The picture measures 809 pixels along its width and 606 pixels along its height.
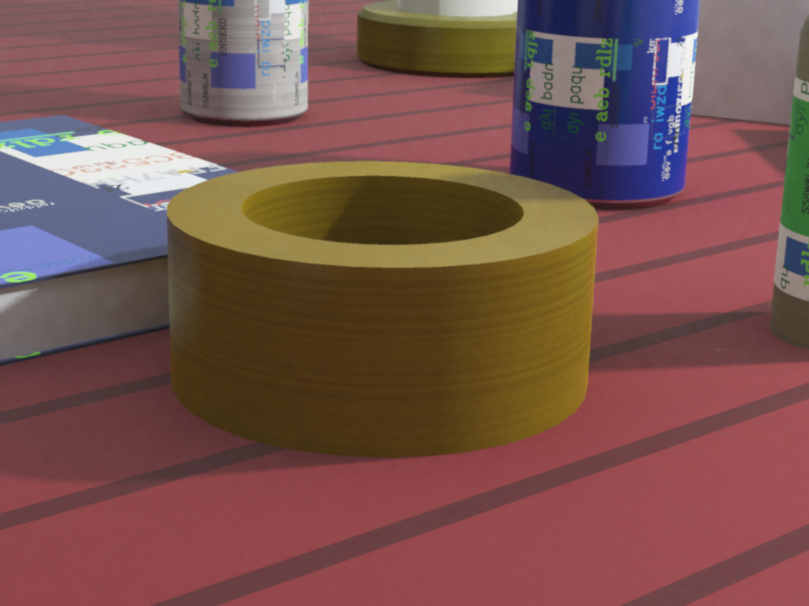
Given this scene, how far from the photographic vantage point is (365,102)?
2.696 feet

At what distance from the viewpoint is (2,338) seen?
0.41 m

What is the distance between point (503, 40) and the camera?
35.62 inches

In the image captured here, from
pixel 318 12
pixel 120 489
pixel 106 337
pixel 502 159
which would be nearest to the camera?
pixel 120 489

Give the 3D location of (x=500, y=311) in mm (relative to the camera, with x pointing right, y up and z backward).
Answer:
(23, -2, -354)

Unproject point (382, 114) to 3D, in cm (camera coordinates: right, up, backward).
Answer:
(-1.2, 10.1, -78.6)

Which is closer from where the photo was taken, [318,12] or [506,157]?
[506,157]

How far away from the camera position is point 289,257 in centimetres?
34.8

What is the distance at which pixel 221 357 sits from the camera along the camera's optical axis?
365 mm

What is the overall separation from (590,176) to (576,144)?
0.046 feet

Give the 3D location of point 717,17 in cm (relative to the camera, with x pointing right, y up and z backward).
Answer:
(16.7, 15.2, -78.4)

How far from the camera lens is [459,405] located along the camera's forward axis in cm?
35.6

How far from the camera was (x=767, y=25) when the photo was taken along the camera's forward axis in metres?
0.77

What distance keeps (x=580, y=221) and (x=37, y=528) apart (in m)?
0.16

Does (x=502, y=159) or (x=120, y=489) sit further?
(x=502, y=159)

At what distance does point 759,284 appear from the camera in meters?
0.50

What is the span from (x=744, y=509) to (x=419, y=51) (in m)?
0.61

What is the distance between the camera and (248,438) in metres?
0.36

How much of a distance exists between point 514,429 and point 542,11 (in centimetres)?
26.3

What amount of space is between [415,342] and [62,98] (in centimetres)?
51.4

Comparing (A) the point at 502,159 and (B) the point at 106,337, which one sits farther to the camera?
(A) the point at 502,159

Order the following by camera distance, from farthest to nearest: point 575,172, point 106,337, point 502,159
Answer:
point 502,159 > point 575,172 > point 106,337

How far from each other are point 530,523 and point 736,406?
0.10 m
